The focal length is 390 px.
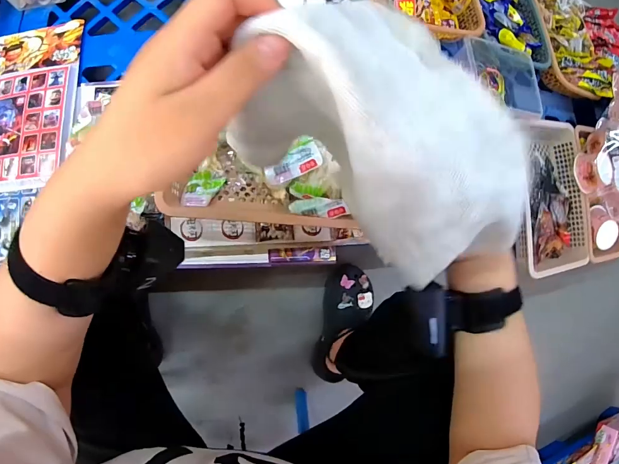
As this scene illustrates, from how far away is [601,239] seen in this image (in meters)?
0.754

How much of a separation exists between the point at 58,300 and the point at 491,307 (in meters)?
0.321

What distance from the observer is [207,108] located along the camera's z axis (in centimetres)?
14.7

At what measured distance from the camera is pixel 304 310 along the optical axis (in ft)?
2.666

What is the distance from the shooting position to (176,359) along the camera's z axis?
29.12 inches

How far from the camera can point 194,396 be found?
75.5cm

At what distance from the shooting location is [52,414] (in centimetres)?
20.6

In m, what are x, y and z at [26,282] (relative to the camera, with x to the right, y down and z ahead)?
(-0.161, 0.031, 0.178)

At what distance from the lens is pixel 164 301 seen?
2.464 ft

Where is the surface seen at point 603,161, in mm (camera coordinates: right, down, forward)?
(702, -155, 706)

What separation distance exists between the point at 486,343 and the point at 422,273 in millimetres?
131

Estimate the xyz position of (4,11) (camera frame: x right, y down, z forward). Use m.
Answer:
(-0.643, -0.483, 0.539)

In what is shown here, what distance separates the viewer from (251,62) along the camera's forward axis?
0.152 metres

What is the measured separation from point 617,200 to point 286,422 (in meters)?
0.978

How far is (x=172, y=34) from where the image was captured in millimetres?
136
